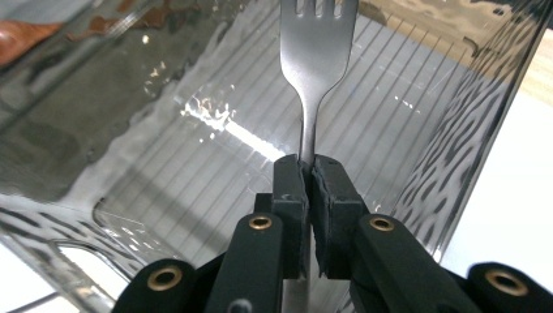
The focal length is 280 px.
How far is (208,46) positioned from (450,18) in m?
0.179

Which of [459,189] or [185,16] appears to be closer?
[459,189]

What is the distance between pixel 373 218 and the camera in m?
0.071

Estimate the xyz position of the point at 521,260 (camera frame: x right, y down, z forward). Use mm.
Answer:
(137, 58, 157)

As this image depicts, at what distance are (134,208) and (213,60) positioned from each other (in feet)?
0.364

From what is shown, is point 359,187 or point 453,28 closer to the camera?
point 359,187

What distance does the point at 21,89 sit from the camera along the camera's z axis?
0.114 m

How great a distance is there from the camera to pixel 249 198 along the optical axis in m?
0.171

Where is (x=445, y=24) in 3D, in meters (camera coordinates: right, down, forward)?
(0.128, -0.100, 0.213)

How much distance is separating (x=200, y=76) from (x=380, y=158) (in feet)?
0.436

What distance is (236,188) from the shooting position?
0.173 m

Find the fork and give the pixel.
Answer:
[317,44]

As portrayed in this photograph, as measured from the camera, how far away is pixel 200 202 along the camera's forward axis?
0.171 m

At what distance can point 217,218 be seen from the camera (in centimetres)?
16.7

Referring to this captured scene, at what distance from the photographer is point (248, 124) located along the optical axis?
0.188 m

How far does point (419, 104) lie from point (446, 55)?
51mm

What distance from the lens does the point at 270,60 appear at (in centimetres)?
20.6

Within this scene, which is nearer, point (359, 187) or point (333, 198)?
point (333, 198)
